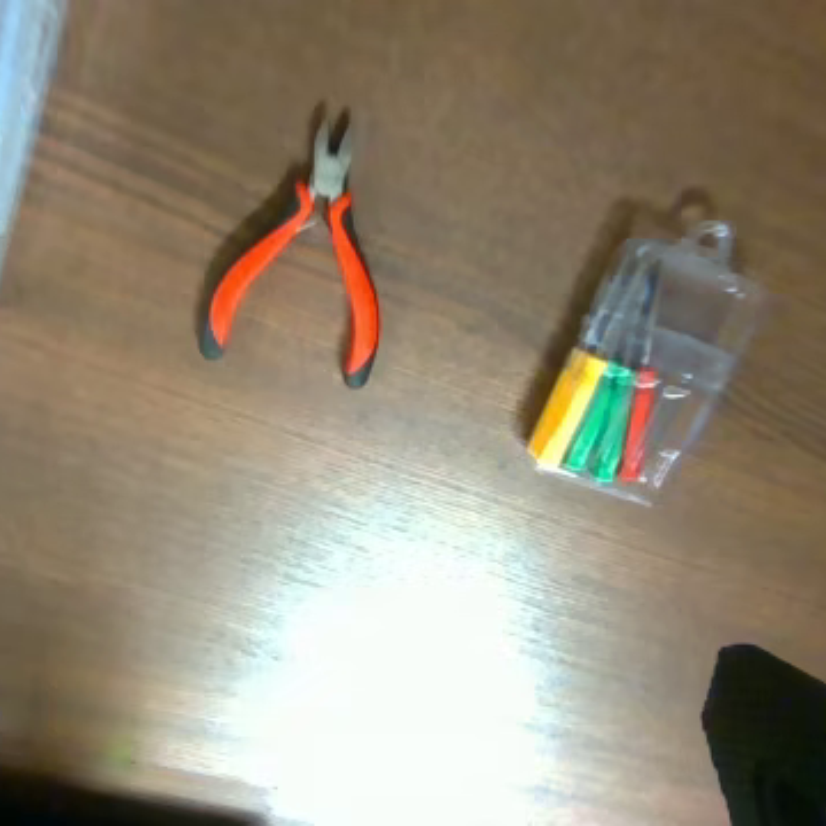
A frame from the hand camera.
Along the approach vector, what's the offset from the TCP to the orange-and-black pliers seen at (322, 186) in cm? A rough figure will do. Format: JSON
=> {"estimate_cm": 24}
Could you tell me how far to the left or right the orange-and-black pliers seen at (322, 186) is from the fingers in cm? A rough figure will do. Format: JSON Count left as positive.
=> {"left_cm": 1}
Up or down, and how much, to bring the fingers in line with the orange-and-black pliers seen at (322, 186) in the wrist camera picture in cm? A rough figure will do. Format: JSON Count up as positive.
=> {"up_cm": 3}
